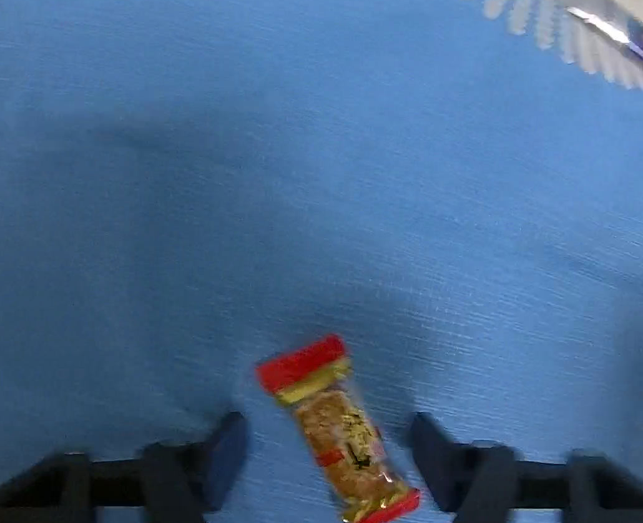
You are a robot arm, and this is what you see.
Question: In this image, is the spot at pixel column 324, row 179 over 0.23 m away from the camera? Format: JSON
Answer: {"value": false}

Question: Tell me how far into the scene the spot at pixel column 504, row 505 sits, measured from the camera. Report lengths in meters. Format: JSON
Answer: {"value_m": 0.069}

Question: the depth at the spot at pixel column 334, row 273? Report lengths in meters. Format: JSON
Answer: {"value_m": 0.167}

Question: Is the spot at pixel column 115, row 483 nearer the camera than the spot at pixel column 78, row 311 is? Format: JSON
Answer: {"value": true}

